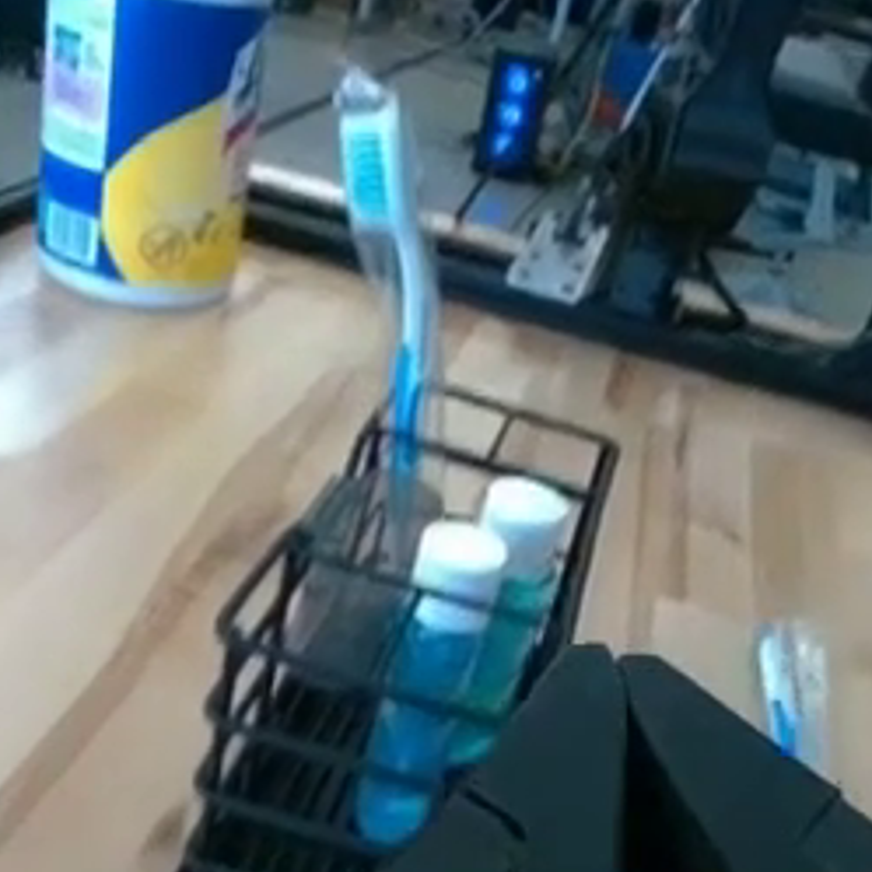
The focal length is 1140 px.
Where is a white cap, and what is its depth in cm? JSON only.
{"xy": [457, 548], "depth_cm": 30.0}
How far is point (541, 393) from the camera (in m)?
0.693
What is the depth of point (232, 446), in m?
0.549
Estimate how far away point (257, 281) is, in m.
0.742
